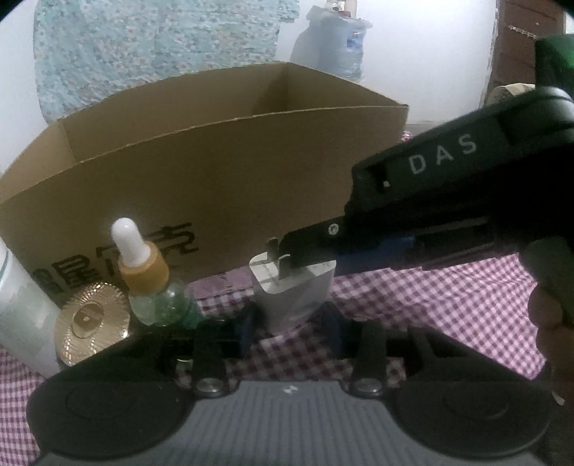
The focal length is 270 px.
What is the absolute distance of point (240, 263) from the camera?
196 millimetres

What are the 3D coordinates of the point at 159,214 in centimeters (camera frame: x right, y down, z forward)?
(-7.3, -1.7, 13.9)

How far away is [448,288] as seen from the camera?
19.1 centimetres

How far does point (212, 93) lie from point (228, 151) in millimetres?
216

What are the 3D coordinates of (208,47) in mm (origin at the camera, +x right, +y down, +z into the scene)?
(-378, -947, 976)

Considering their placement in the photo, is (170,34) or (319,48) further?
(319,48)

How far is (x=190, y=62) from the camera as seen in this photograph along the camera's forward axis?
0.99 meters

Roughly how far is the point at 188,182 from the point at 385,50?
5.945 feet

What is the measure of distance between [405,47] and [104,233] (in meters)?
2.00

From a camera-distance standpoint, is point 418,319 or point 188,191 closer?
point 188,191

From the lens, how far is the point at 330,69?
45.24 inches

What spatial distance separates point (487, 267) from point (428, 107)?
7.027 ft

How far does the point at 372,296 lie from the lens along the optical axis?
190 mm

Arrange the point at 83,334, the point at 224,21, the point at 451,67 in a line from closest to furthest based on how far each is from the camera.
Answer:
the point at 83,334 < the point at 224,21 < the point at 451,67

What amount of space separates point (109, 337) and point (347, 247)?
0.13 metres

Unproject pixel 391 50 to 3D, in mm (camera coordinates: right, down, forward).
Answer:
(678, -1275, 1295)

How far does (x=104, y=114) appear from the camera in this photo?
0.24m

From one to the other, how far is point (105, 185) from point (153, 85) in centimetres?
21.7

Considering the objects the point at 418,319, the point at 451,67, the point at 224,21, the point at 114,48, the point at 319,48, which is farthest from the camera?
the point at 451,67

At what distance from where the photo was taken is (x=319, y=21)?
101.2 centimetres

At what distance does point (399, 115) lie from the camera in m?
0.16

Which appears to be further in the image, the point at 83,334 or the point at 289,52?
the point at 289,52

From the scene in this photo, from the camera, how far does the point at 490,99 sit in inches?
71.48
